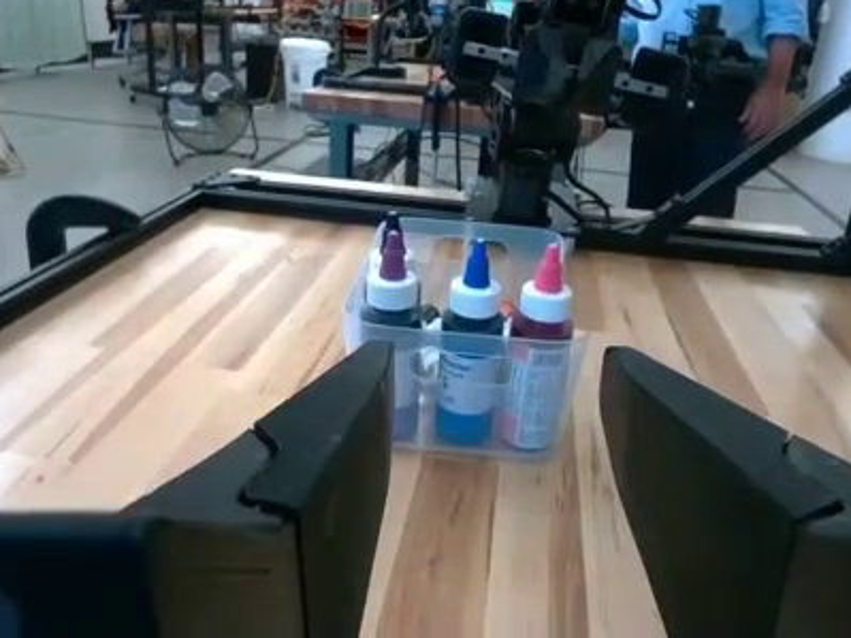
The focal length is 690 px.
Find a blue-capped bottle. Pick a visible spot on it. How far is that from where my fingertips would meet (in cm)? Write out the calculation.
Where the fingertips would meet: at (513, 380), depth ≈ 11.0 cm
Blue-capped bottle: at (474, 321), depth ≈ 36.2 cm
Forward = object depth - fingertip depth = 36.2 - 11.0 = 25.2 cm
Right of the fingertips ≈ 0.3 cm
Down from the fingertips ≈ 1.3 cm
Distance = √(forward² + right² + down²) = √(25.2² + 0.3² + 1.3²) = 25.2 cm
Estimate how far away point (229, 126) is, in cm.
392.7
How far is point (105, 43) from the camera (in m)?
4.83
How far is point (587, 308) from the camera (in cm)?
58.2
